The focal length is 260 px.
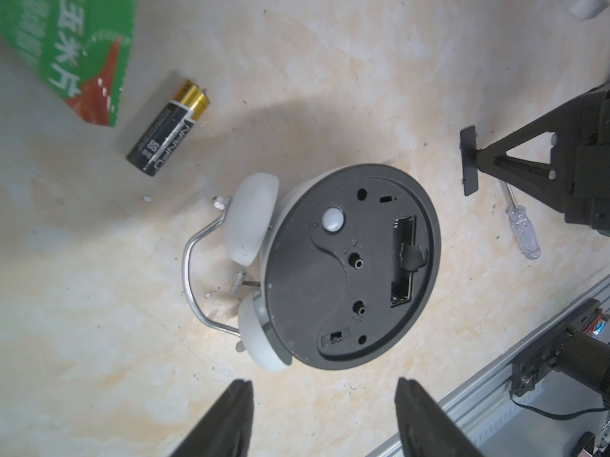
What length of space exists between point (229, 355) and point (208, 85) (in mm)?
161

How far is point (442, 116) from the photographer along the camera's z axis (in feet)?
0.663

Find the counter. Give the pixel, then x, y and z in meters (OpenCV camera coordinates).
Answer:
(61,317), at (-0.129, 0.044, 0.140)

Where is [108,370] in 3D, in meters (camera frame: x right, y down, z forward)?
(-0.116, 0.079, 0.153)

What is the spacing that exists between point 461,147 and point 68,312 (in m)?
0.290

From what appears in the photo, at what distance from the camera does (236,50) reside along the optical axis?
144 millimetres

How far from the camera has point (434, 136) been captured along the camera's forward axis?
204 millimetres

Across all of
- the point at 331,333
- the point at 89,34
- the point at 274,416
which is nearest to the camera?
the point at 89,34

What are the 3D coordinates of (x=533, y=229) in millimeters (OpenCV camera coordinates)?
(255, 1, 275)

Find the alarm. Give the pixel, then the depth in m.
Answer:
[351, 269], 0.141 m

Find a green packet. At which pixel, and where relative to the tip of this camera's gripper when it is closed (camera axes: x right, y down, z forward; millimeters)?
(73, 59), offset (-82, -108, 0)

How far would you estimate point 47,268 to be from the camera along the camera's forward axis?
13.3 cm

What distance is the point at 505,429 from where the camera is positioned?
358 millimetres

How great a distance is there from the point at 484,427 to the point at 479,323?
0.171 meters

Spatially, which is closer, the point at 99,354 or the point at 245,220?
the point at 245,220

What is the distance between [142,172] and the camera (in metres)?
0.140

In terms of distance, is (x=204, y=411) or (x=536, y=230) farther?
(x=536, y=230)

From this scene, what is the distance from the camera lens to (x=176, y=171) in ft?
0.478

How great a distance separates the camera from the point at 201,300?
0.543 feet

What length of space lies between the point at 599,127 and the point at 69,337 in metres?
0.303
